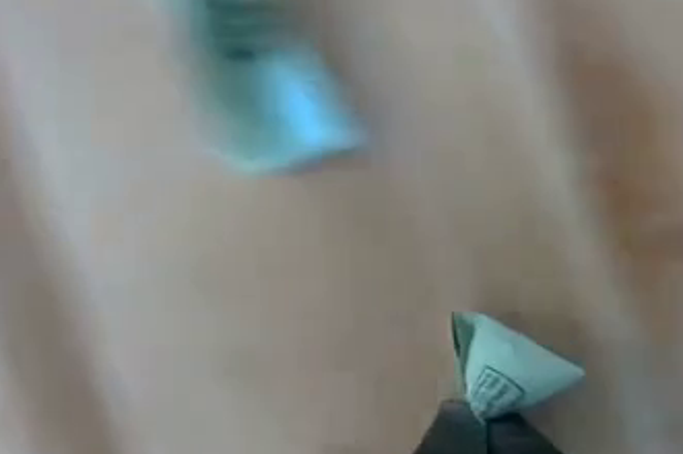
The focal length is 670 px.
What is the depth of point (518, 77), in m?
0.10
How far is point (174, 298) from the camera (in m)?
0.11
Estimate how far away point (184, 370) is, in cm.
11.1
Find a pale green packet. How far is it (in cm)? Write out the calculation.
Position in the image: (514, 372)
Edges: (478, 416), (523, 335)
Apparent size = √((523 - 478)² + (416 - 335)²) = 93 px
Physical size ≈ 1.4 cm
Distance from the camera = focal length × physical size / apparent size = 670 × 1.4 / 93 = 10.1 cm
